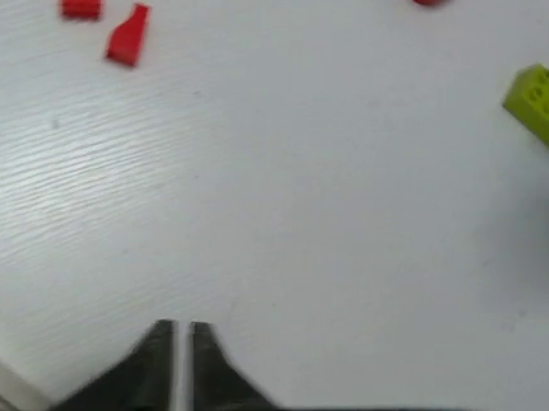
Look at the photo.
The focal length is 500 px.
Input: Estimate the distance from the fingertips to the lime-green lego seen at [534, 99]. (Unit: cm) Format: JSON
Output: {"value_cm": 36.2}
